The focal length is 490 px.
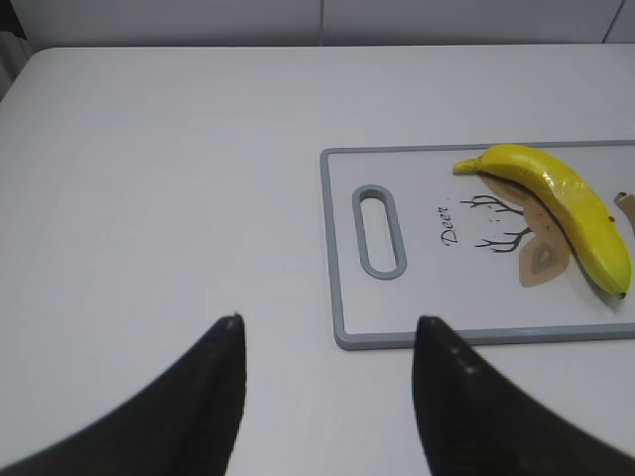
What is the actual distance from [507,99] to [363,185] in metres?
0.238

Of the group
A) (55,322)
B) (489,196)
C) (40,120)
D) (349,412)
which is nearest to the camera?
(349,412)

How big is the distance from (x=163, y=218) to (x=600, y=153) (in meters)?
0.457

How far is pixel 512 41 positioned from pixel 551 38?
0.053 meters

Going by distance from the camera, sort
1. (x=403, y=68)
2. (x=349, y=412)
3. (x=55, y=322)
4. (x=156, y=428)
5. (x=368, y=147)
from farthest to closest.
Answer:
(x=403, y=68) > (x=368, y=147) > (x=55, y=322) > (x=349, y=412) > (x=156, y=428)

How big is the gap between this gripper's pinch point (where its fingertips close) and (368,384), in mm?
258

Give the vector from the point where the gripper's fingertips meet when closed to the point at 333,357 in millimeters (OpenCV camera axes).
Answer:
(9, 70, 254)

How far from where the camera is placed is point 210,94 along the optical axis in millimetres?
605

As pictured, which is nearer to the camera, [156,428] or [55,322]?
[156,428]

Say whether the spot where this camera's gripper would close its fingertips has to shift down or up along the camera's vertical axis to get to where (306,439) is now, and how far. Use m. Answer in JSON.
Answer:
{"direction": "down", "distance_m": 0.116}

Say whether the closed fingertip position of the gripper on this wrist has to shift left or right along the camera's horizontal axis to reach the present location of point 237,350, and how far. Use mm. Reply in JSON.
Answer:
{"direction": "left", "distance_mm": 20}

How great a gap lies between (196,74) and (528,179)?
422mm

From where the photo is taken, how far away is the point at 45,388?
359 millimetres

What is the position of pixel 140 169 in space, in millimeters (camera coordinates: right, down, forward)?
(-188, -57, 515)

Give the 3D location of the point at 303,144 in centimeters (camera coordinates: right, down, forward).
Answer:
(-1.8, -8.8, 54.1)

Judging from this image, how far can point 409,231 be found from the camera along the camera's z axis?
450mm

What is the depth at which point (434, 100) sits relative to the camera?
0.593m

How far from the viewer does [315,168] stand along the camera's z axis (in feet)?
1.691

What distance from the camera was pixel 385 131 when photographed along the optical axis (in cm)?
55.5

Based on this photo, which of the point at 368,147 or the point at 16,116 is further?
the point at 16,116

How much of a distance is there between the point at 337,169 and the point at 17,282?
1.019 feet

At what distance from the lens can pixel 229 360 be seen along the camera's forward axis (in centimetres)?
10.0

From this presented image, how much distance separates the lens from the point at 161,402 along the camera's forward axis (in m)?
0.079

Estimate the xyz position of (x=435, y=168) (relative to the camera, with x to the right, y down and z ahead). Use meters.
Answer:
(0.120, -0.058, 0.508)

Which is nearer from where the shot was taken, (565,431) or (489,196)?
(565,431)

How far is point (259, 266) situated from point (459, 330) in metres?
0.176

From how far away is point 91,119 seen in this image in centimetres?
57.3
